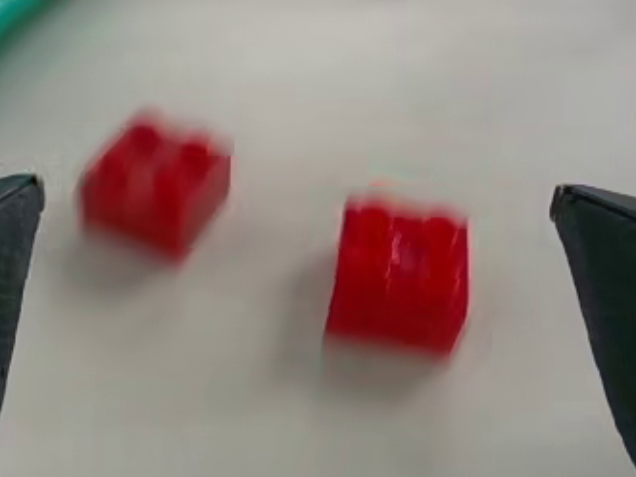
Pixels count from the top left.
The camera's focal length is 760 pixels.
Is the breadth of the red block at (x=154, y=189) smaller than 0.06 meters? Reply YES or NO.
YES
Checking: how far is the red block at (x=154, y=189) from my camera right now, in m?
0.200 meters
